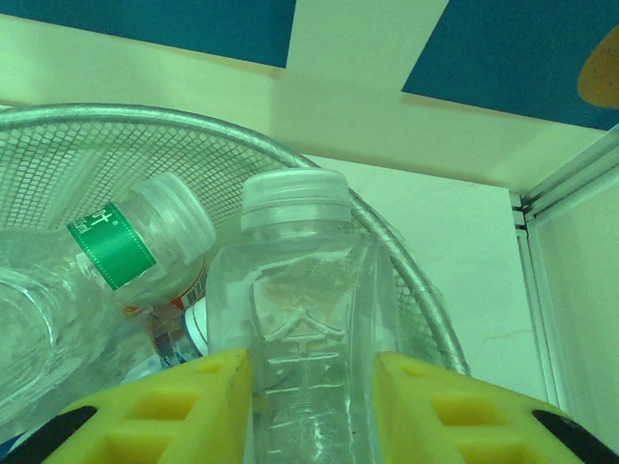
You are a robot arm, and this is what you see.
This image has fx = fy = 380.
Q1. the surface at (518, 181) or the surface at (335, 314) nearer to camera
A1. the surface at (335, 314)

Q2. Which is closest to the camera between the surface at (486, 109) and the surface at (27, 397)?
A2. the surface at (27, 397)

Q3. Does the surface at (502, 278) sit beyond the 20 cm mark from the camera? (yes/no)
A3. yes

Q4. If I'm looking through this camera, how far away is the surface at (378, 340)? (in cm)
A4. ~10.6 cm

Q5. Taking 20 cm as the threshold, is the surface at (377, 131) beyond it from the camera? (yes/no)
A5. yes

